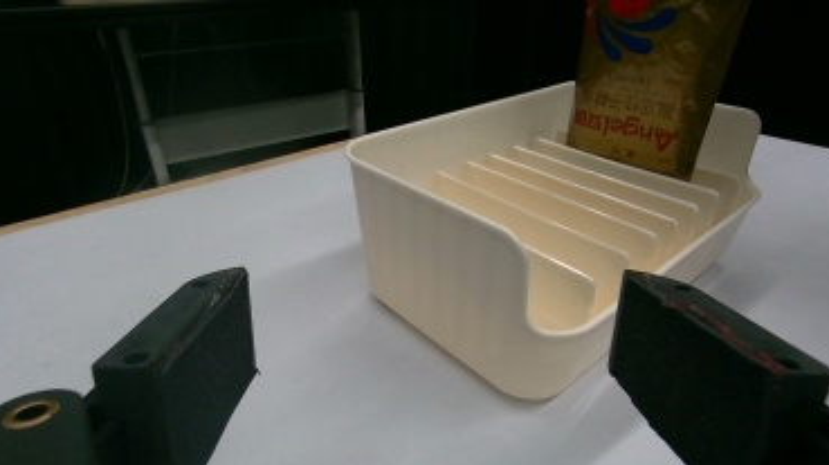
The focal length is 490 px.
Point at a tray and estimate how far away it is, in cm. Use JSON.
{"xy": [517, 263], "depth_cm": 18.4}
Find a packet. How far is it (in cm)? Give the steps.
Position in the image: (659, 43)
Endpoints: (579, 69), (717, 90)
Size in pixels = sqrt((717 - 579)^2 + (90 - 69)^2) = 140 px
Real size ≈ 8.0 cm
Distance from the camera = focal length * real size / size in pixels = 490 * 8.0 / 140 = 28.0 cm
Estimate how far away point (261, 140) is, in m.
1.770
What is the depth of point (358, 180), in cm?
24.7
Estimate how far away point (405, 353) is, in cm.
26.0
